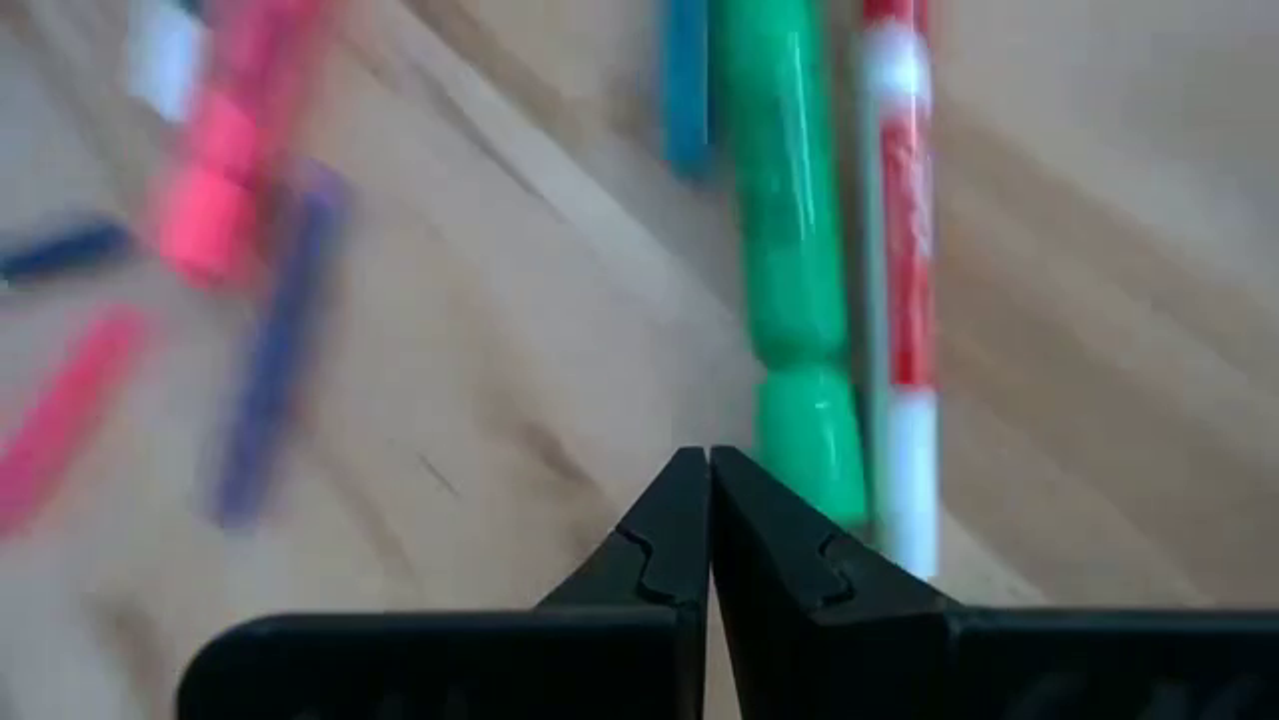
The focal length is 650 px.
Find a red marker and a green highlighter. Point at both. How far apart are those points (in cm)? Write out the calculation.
Red marker: pixel (214, 197), depth ≈ 16.3 cm
Green highlighter: pixel (774, 107), depth ≈ 11.6 cm
Offset in the image plane ≈ 13.3 cm
Depth offset = 16.3 - 11.6 = 4.7 cm
Total distance = √(offset in the image plane² + depth offset²) = √(13.3² + 4.7²) = 14.1 cm
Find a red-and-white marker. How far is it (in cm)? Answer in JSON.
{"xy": [904, 143], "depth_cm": 11.4}
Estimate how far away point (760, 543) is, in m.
0.07
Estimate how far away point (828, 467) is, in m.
0.11
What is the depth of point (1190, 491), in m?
0.10
